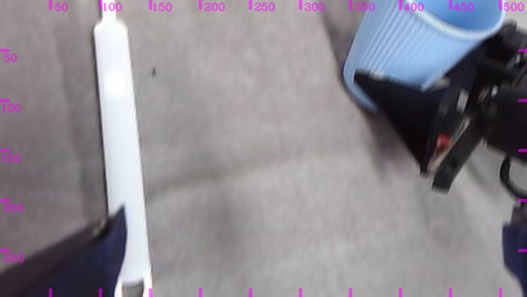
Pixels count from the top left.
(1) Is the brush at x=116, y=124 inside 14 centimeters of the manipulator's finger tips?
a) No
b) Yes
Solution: a)
